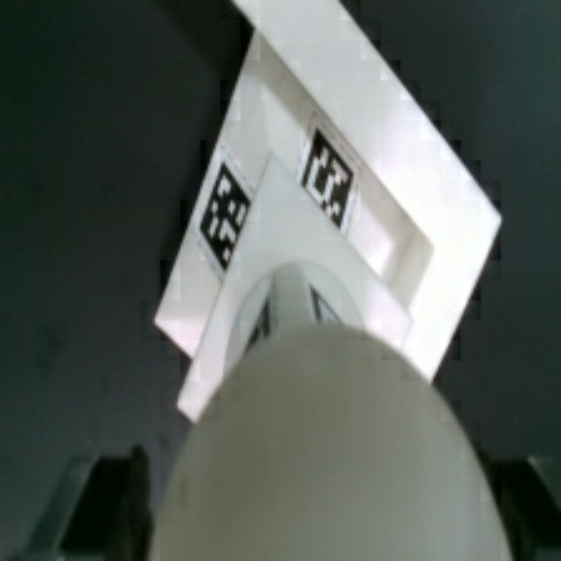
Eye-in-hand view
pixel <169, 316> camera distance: 17.9cm.
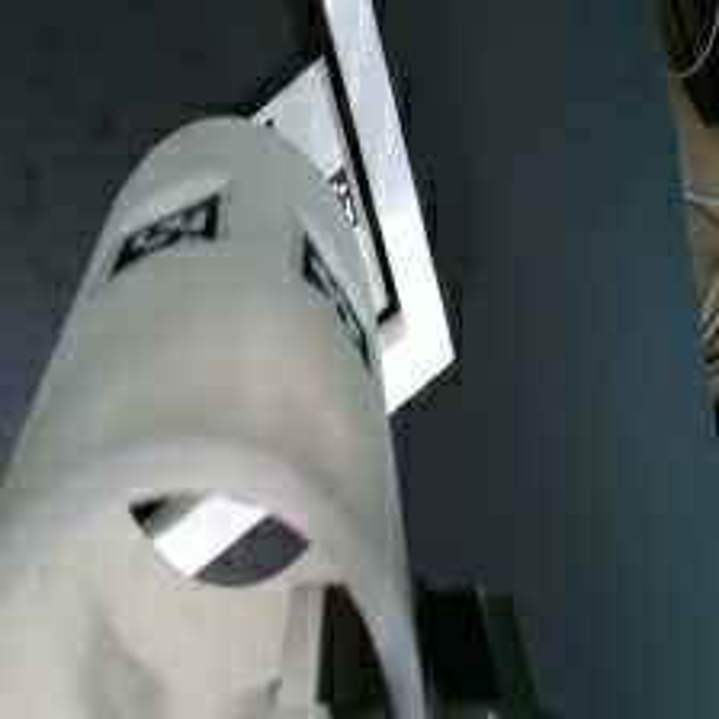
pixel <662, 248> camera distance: 30.9cm.
